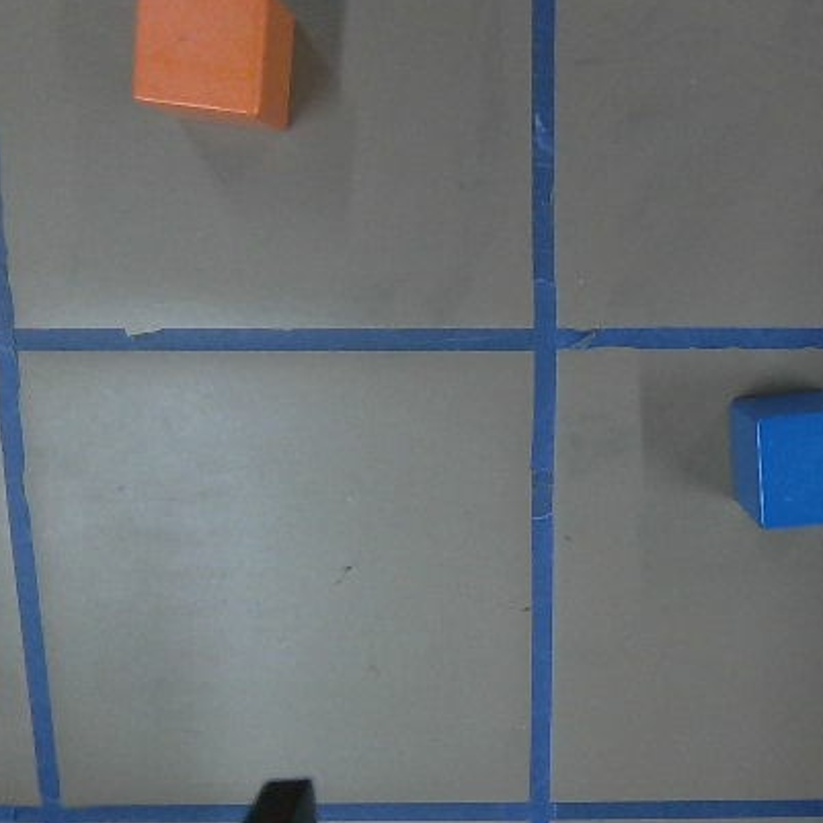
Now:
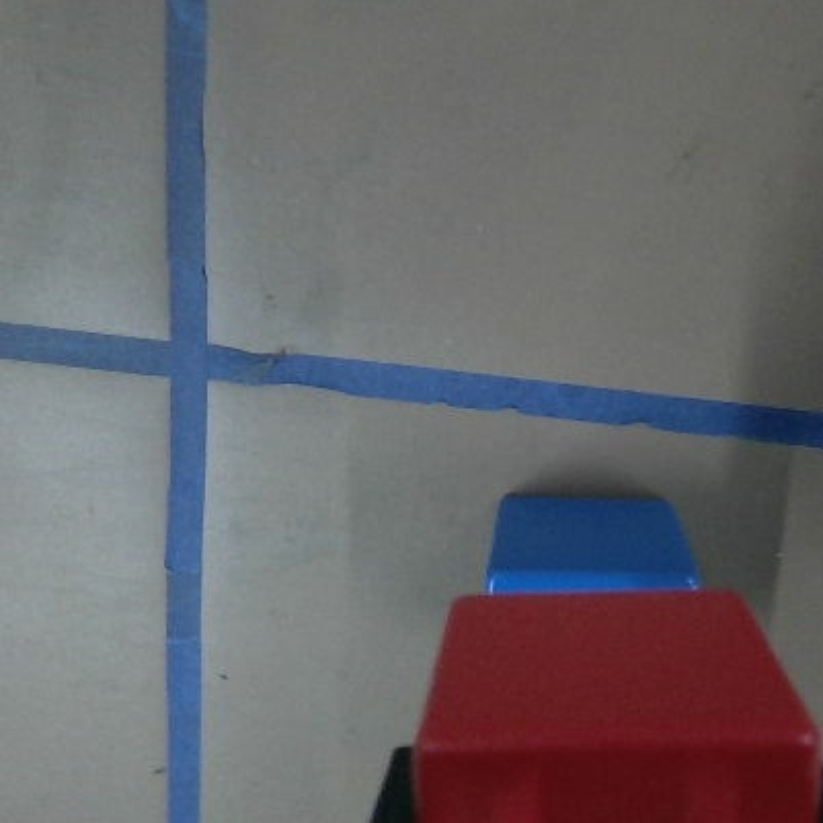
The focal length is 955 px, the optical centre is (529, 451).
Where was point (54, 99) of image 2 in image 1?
[470, 199]
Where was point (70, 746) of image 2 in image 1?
[470, 599]
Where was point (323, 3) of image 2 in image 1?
[617, 132]
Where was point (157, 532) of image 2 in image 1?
[526, 448]
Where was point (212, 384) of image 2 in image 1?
[559, 351]
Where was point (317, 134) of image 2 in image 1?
[616, 202]
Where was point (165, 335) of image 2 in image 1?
[531, 325]
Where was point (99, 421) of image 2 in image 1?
[492, 383]
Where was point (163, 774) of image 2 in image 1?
[528, 612]
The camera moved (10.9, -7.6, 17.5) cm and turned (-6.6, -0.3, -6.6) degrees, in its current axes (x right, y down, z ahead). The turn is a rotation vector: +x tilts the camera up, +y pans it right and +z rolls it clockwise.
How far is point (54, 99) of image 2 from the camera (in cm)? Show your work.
Same point in image 1: (470, 199)
Lens distortion: small
Corrected for the turn = (470, 199) rotated by (6.6, 0.3, 6.6) degrees = (510, 72)
Parallax in x = 510 − 54 = 456 px
Pixels from centre = 510 − 529 = -19 px
Depth = (focal length × move right − pixels from centre × move ahead) ÷ parallax = (955 × 10.9 − (-19) × 17.5) ÷ 456 = (10409.5 − (-332.5)) ÷ 456 = 10742 ÷ 456 = 23.6 cm
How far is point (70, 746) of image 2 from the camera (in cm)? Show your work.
Same point in image 1: (470, 599)
Lens distortion: small
Corrected for the turn = (470, 599) rotated by (6.6, 0.3, 6.6) degrees = (465, 481)
Parallax in x = 465 − 70 = 395 px
Pixels from centre = 465 − 529 = -64 px
Depth = (focal length × move right − pixels from centre × move ahead) ÷ parallax = (955 × 10.9 − (-64) × 17.5) ÷ 395 = (10409.5 − (-1120)) ÷ 395 = 11529.5 ÷ 395 = 29.2 cm
